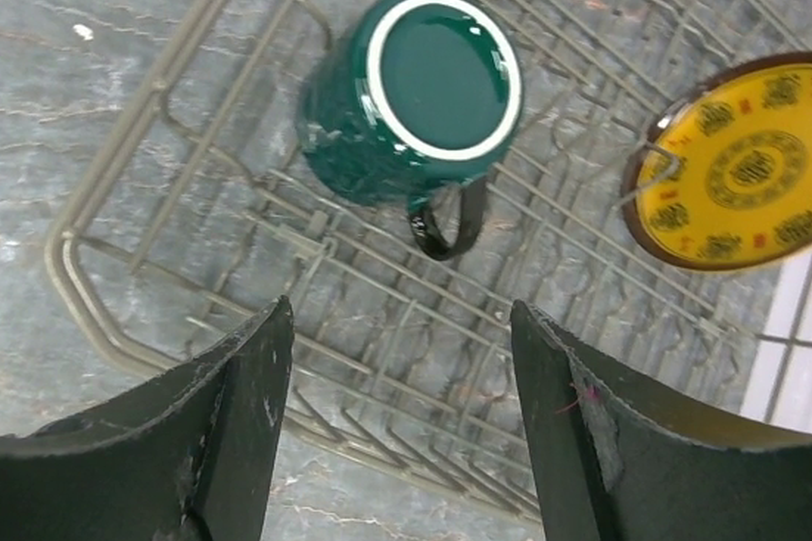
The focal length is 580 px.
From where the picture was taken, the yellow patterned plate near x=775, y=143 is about 13.3 in away.
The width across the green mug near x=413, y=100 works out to 3.4 in.
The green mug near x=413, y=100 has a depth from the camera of 9.0 in.
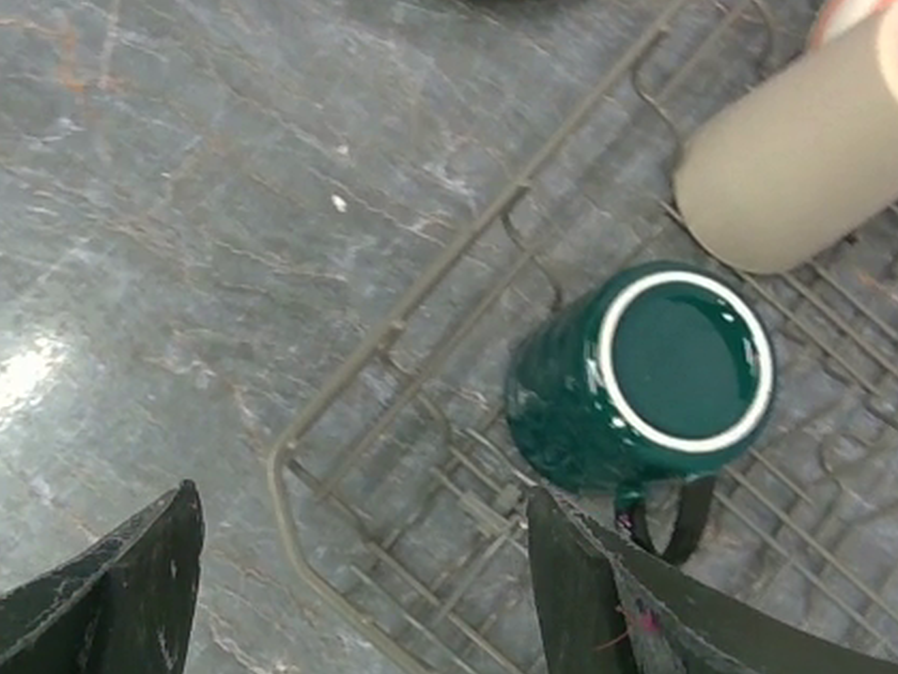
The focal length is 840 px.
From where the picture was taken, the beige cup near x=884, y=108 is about 11.9 in away.
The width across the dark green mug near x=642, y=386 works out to 3.6 in.
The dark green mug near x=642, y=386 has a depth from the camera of 12.0 in.
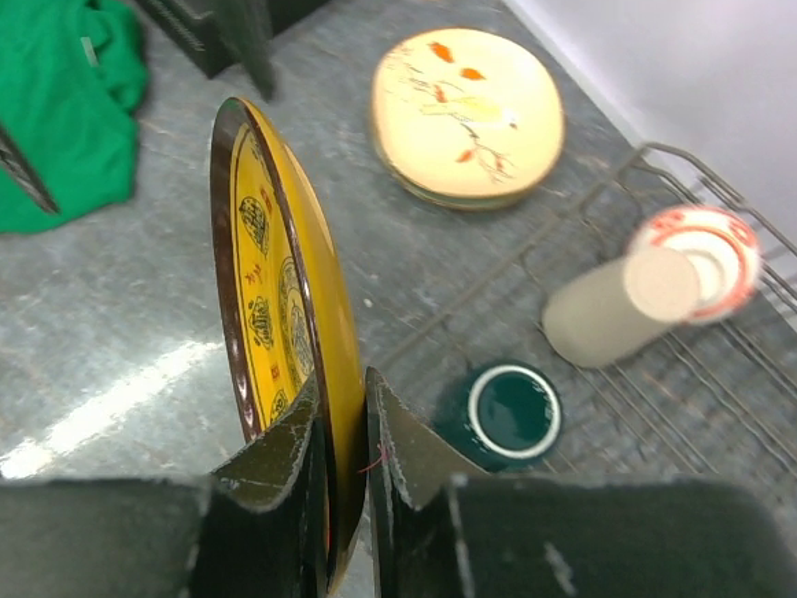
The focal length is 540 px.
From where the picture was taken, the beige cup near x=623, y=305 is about 15.8 in away.
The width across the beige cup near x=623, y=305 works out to 2.9 in.
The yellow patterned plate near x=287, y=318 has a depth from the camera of 8.1 in.
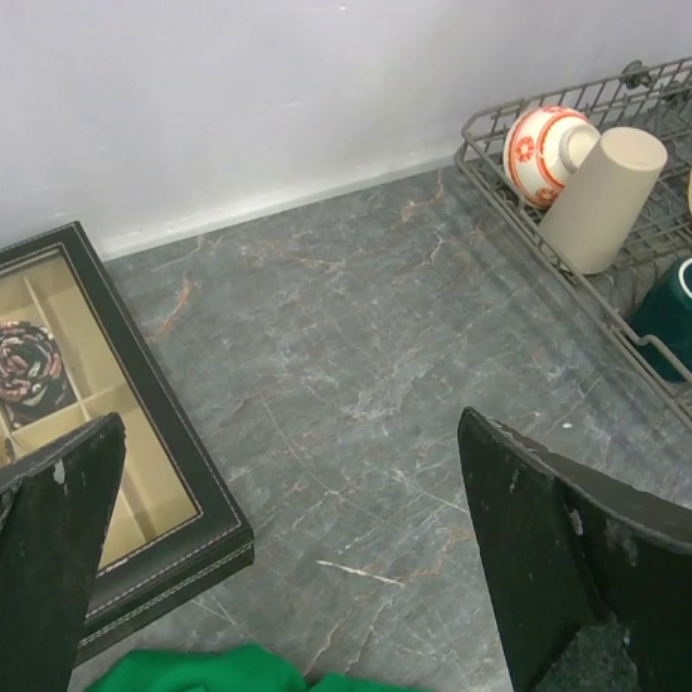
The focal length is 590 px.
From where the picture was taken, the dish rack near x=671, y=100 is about 31.4 in away.
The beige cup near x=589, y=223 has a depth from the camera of 22.5 in.
